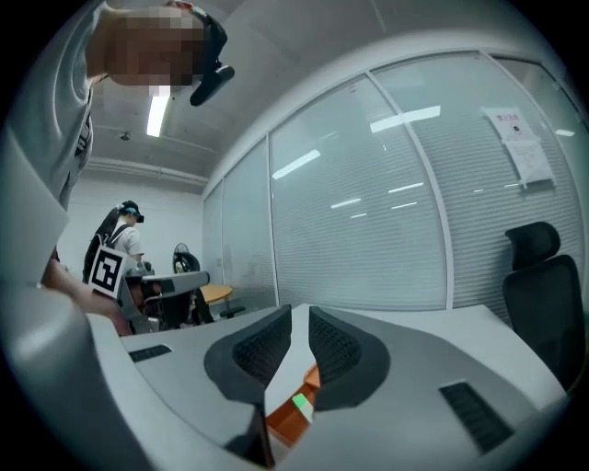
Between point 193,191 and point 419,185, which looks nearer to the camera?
point 419,185

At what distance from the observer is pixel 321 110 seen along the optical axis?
0.945 m

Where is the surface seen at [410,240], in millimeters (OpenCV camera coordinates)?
(566, 28, 568)

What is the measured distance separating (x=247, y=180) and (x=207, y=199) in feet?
5.755

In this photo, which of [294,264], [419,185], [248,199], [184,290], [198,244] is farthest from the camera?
[198,244]

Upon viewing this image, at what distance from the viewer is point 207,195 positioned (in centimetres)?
268.7

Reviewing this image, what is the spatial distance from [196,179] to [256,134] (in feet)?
6.482

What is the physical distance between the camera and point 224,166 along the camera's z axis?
2.165 metres

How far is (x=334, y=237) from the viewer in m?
0.845

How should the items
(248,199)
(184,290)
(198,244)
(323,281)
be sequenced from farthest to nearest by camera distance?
(198,244) → (248,199) → (323,281) → (184,290)

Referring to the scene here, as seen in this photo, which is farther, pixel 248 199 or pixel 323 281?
pixel 248 199

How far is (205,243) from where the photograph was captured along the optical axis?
2.582 meters

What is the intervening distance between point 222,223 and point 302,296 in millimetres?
1703

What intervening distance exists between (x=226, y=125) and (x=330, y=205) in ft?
9.925

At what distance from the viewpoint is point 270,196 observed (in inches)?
50.00

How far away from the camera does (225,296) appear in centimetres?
129.8

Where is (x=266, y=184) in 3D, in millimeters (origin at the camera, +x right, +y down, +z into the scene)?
(-291, -504, 1327)

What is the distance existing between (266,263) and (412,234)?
3.695 feet

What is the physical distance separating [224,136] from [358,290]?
141.28 inches

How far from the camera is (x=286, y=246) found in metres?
1.105

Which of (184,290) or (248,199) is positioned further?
(248,199)

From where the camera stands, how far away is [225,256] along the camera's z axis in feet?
6.170

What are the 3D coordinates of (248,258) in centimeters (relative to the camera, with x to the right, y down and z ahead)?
(-52.2, 26.5, 146.9)
